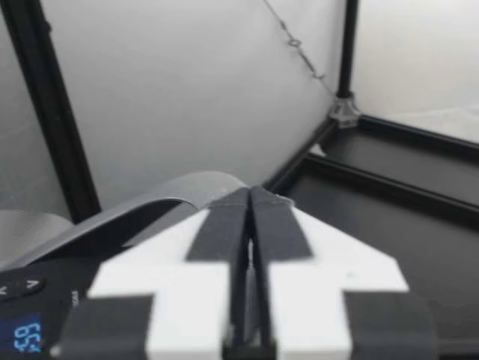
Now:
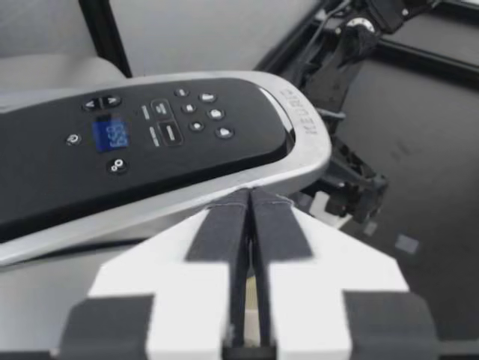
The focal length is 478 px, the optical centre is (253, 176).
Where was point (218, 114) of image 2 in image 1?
hidden
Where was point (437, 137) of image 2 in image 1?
[448, 291]
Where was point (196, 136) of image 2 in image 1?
hidden
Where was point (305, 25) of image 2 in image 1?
[299, 158]
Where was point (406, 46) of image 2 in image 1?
[406, 186]
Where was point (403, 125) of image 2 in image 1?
[408, 275]
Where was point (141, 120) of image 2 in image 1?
hidden
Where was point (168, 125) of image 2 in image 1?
hidden
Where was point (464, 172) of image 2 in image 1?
out of view
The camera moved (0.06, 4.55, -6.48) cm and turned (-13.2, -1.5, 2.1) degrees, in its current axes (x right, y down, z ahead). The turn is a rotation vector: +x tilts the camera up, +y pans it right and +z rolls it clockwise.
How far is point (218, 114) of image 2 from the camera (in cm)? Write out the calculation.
Match in image 1: hidden, so can't triangulate
Depth ≈ 26.9 cm
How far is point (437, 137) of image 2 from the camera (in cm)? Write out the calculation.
Match in image 1: (448, 291)
Lens distortion: small
Without the rotation = (448, 291) rotated by (13.2, 1.5, -2.1) degrees = (459, 172)
Parallax in y = 172 - 137 = 35 px
Pixels from centre = 172 - 176 = -4 px
Depth = (focal length · move down - pixels from centre · move ahead) / parallax = (478 · 4.55 - (-4) · (-6.48)) / 35 = (2174.9 - 25.92) / 35 = 2148.98 / 35 = 61.4 cm
